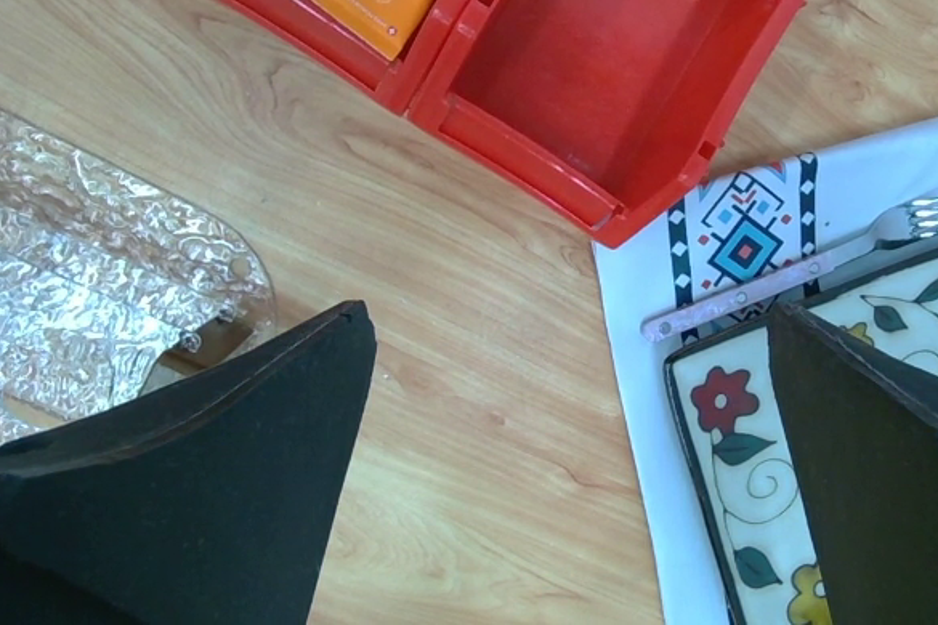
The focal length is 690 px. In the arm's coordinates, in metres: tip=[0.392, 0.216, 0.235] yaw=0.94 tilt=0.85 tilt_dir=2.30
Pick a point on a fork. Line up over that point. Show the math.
Fork: at (927, 217)
Spot straight below the gripper: (475, 250)
Error right in the picture ≈ 0.261 m
Error up in the picture ≈ 0.014 m
Picture right, in the arm's axes = (cos(yaw), sin(yaw)) = (cos(0.94), sin(0.94)) = (0.590, 0.808)
Picture up, in the arm's axes = (-sin(yaw), cos(yaw)) = (-0.808, 0.590)
Move = error right * picture right + error up * picture up = 0.261 * (0.590, 0.808) + 0.014 * (-0.808, 0.590) = (0.143, 0.219) m
Target = tip + move = (0.392, 0.216) + (0.143, 0.219) = (0.535, 0.435) m
Distance to move = sqrt(0.143^2 + 0.219^2) = 0.262 m
Lined up before the move (within 0.02 m)? 0.262 >= 0.02, so no
